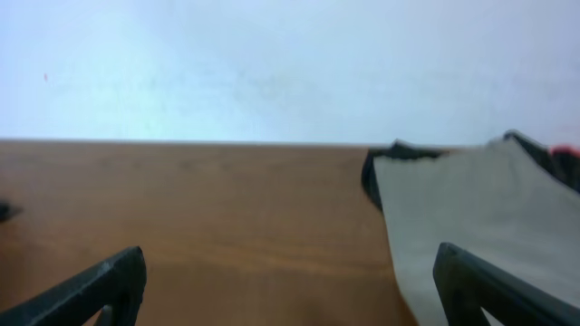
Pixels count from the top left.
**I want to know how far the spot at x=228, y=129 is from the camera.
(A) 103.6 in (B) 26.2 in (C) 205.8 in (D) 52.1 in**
(B) 26.2 in

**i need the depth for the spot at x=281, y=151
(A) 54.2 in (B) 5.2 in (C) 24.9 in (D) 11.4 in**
(C) 24.9 in

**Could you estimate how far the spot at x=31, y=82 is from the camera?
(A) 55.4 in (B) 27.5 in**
(B) 27.5 in

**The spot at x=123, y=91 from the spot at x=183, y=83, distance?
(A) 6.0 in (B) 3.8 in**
(A) 6.0 in

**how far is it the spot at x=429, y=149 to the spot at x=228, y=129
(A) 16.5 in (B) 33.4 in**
(A) 16.5 in

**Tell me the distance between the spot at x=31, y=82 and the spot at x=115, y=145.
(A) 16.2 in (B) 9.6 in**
(B) 9.6 in

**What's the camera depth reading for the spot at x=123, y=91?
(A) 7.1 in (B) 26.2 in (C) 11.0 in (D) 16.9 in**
(B) 26.2 in

